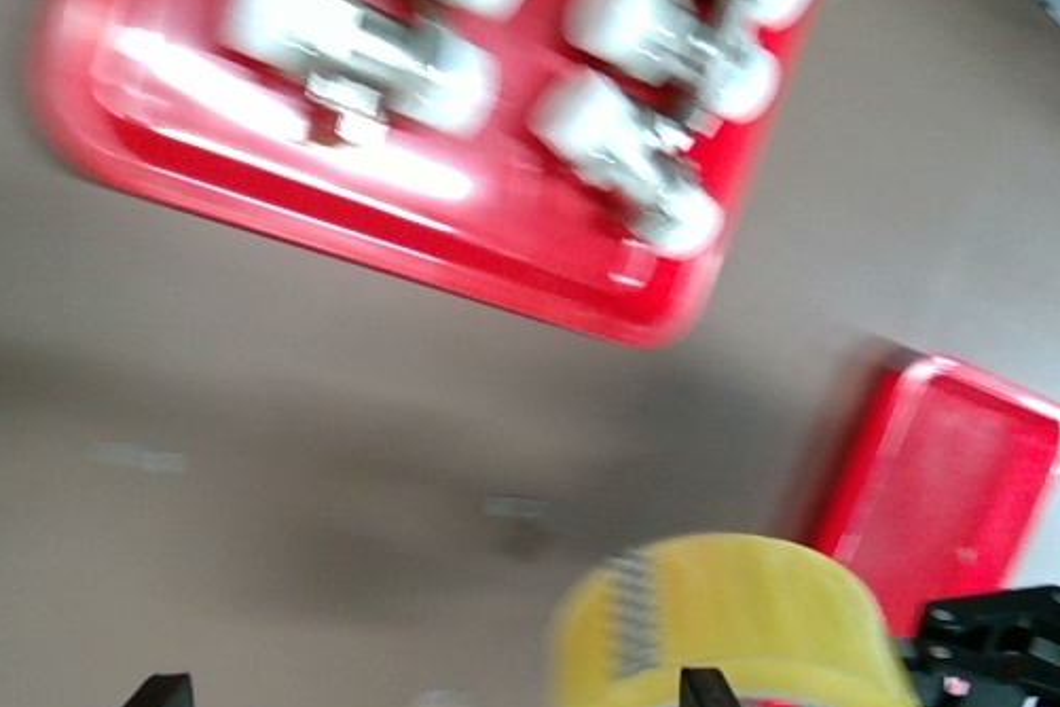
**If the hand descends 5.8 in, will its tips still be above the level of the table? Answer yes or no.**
Yes.

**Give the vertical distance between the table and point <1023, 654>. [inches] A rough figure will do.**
9 in.

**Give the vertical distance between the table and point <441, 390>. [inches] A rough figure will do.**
0 in.

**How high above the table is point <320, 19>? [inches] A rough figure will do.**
2 in.

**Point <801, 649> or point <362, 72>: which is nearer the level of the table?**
Point <362, 72>.

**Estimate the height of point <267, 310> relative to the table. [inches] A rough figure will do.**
0 in.

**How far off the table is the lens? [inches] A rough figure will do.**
15 in.

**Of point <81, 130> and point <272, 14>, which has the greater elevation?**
Point <272, 14>.

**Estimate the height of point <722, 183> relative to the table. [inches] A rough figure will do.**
1 in.

